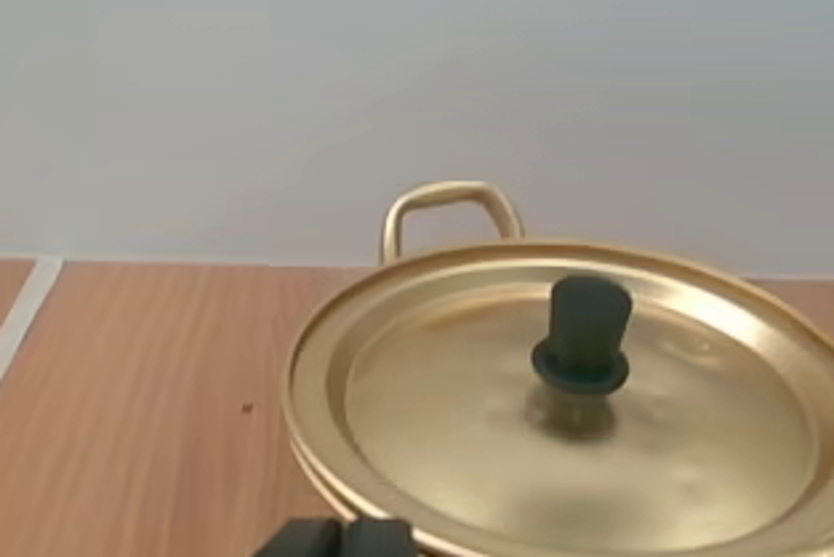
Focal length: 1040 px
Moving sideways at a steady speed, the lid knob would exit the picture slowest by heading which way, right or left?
left

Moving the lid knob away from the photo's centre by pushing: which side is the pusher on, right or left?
left

